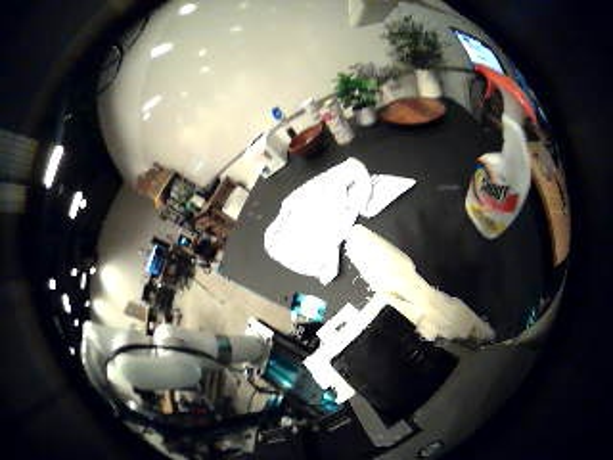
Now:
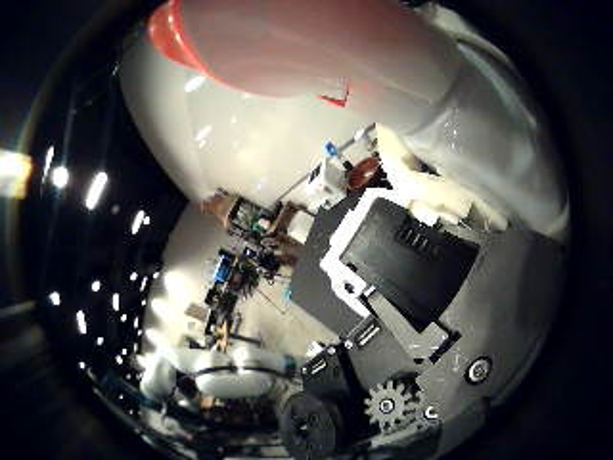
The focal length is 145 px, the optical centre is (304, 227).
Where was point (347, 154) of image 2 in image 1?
[294, 124]
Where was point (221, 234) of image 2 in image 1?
[154, 219]
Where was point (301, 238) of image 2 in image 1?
[236, 213]
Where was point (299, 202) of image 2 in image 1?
[239, 178]
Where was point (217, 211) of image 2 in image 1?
[149, 189]
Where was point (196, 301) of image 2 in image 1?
[133, 300]
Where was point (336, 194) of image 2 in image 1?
[275, 160]
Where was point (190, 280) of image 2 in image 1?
[125, 275]
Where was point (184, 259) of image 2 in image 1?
[119, 250]
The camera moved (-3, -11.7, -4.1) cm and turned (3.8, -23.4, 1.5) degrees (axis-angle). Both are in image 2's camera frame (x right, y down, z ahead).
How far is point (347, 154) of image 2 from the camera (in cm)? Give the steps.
Match in image 1: (294, 124)
Lens distortion: too large to triangulate
Depth ≈ 87.3 cm
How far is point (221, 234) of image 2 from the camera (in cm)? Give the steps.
Match in image 1: (154, 219)
Lens distortion: too large to triangulate
Depth ≈ 557.2 cm
